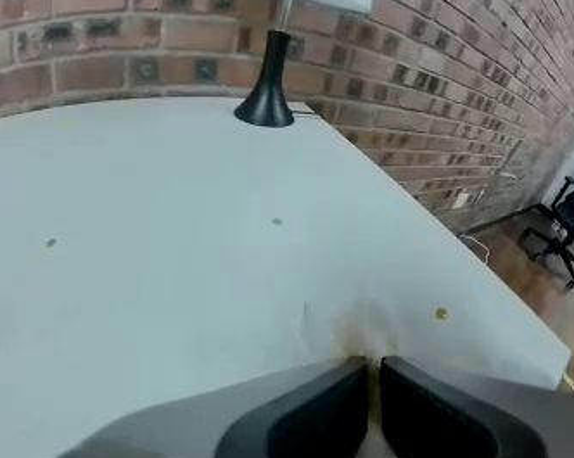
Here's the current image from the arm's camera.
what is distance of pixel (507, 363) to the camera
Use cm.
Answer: 13.5 cm
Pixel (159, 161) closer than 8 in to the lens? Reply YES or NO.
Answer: NO
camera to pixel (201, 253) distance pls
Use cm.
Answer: 19.6 cm
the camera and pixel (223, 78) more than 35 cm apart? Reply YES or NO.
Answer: YES
